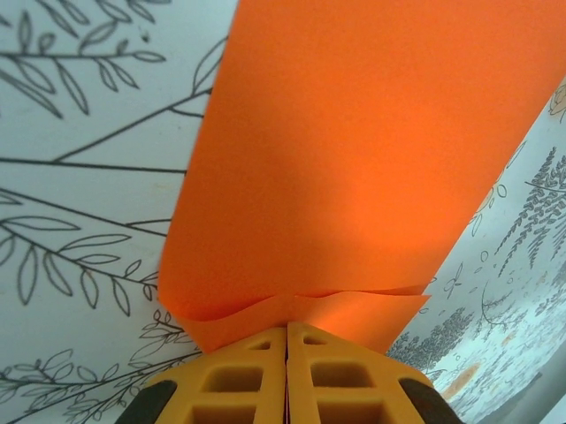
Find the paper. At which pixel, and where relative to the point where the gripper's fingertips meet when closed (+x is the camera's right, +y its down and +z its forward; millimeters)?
(354,159), offset (14, -46, -19)

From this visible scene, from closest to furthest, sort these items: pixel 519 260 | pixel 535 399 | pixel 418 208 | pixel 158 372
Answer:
pixel 158 372, pixel 418 208, pixel 519 260, pixel 535 399

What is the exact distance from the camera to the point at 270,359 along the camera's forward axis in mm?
72

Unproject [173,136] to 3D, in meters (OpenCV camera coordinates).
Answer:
(-0.016, -0.011, 0.051)

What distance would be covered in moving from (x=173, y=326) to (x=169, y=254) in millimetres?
19

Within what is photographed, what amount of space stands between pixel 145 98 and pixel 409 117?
56mm

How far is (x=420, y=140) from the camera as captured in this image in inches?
3.28

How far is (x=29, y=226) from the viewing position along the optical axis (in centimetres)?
4.7

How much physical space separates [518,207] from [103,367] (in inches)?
6.03

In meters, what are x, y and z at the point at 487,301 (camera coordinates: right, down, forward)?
(0.111, 0.048, 0.184)

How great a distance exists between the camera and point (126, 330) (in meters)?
0.065

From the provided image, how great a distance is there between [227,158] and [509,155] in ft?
0.328

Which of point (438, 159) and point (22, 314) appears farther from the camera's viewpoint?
point (438, 159)

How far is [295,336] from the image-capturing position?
0.081 m

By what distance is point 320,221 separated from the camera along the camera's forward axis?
79mm

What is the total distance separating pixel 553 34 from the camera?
9.0cm

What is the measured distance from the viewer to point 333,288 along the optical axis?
0.312 ft

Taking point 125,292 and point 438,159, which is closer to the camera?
point 125,292
